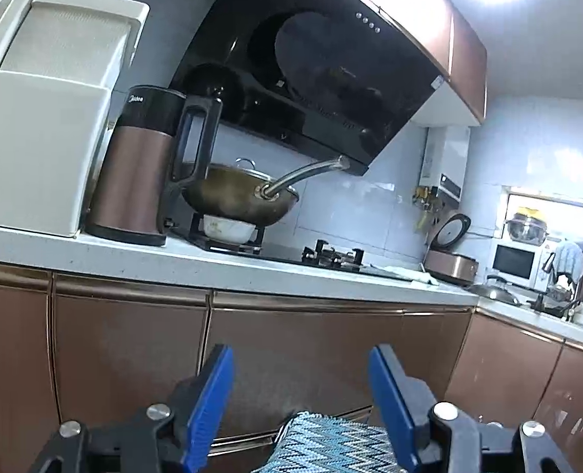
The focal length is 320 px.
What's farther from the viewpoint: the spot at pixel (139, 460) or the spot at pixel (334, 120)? spot at pixel (334, 120)
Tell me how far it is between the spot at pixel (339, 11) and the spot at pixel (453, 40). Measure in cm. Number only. 68.9
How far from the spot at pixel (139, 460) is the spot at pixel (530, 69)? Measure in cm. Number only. 218.6
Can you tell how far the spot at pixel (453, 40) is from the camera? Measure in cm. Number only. 108.2
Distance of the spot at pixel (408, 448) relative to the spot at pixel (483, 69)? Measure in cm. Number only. 184.7
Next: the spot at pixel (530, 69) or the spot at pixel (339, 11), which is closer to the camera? spot at pixel (339, 11)
